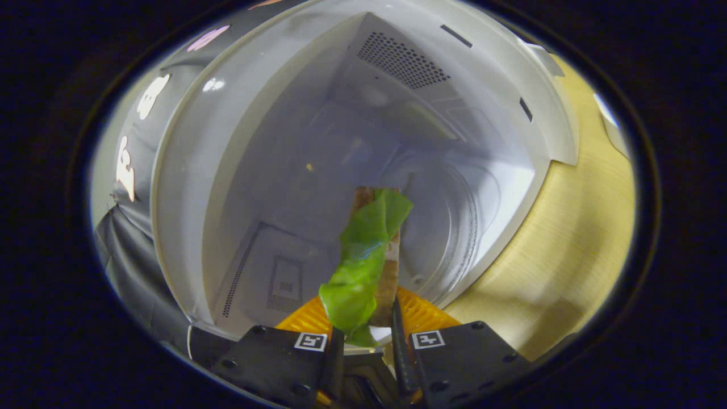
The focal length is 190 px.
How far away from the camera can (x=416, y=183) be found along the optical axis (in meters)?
0.254

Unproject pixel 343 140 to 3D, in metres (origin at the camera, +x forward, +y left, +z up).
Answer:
(0.308, 0.037, 0.142)

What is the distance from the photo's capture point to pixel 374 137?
1.019ft

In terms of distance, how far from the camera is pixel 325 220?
1.192 feet

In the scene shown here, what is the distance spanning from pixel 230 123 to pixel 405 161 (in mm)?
280

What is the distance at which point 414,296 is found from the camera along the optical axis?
10.9 cm

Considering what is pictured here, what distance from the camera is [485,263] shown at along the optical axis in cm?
13.8

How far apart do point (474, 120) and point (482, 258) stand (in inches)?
5.16

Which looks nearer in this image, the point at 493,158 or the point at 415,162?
the point at 493,158

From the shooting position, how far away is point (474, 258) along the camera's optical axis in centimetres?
13.9

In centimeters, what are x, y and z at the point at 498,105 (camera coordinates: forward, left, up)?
(7.0, -8.3, 7.2)

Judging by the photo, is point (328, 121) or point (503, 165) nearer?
point (503, 165)

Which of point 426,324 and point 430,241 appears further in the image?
point 430,241

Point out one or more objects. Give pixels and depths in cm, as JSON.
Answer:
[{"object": "food", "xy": [366, 255], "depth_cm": 10.1}]

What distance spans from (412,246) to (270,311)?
18.7 centimetres

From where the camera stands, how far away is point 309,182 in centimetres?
33.0

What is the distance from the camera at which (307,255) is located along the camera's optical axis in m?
0.311

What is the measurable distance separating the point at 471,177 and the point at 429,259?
0.112 m
